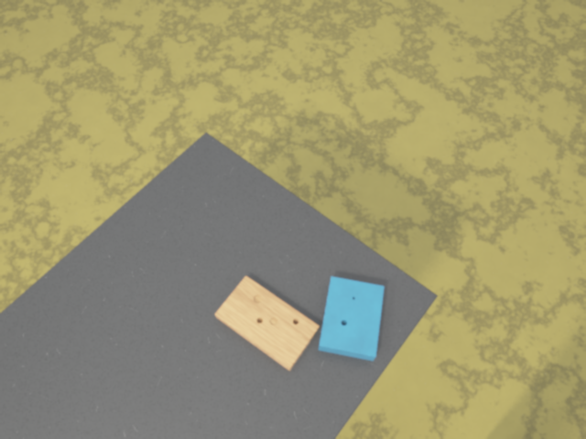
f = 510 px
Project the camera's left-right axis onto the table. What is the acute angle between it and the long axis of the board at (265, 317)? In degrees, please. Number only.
35
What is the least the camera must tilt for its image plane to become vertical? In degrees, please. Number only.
62
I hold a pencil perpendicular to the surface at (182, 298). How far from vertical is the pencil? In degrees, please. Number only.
0
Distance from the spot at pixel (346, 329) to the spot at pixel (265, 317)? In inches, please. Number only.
4.8
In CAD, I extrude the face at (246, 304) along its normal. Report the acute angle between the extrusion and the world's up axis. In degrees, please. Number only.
0
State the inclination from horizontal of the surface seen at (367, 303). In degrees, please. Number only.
0
